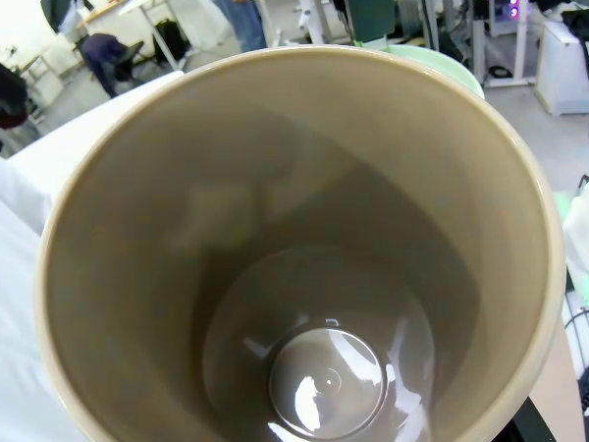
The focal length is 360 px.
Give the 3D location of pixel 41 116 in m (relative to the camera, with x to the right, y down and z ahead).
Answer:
(-3.339, -1.405, 3.752)

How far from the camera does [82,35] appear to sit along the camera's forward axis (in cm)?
332.9

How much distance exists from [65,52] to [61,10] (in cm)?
118.0

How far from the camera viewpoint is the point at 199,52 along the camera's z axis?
128.68 inches

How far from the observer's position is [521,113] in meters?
1.70

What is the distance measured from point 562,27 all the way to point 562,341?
6.209ft

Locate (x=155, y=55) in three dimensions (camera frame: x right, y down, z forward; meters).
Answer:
(-1.418, -1.701, 3.204)

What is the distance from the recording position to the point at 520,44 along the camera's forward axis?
166.7 centimetres

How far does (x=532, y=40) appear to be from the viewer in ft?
6.65

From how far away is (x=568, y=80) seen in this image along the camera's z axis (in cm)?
142.2

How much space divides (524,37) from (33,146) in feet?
8.54

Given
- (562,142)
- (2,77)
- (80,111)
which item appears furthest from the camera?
(80,111)

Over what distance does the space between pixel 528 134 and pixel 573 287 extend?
1505 millimetres

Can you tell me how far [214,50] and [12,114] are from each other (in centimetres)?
198.1

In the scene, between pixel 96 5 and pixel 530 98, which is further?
pixel 96 5

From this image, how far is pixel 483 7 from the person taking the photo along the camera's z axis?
1.40 metres

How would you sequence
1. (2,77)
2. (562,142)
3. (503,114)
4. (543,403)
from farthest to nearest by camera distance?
1. (2,77)
2. (503,114)
3. (562,142)
4. (543,403)

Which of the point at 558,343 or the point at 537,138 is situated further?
the point at 537,138

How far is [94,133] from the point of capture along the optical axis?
99.6cm

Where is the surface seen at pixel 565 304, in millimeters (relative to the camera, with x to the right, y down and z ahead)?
(456, 138, 464)

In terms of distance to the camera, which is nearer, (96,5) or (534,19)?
(534,19)

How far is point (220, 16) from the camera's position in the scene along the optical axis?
3.10 metres

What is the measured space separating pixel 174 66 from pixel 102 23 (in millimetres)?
1022
